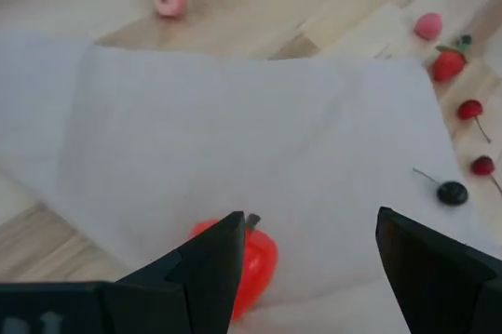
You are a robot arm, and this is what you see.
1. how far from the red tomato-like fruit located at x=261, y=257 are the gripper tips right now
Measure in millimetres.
89
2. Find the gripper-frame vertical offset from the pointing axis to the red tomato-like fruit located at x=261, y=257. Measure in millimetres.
60 down
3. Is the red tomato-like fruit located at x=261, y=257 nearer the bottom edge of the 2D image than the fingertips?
yes
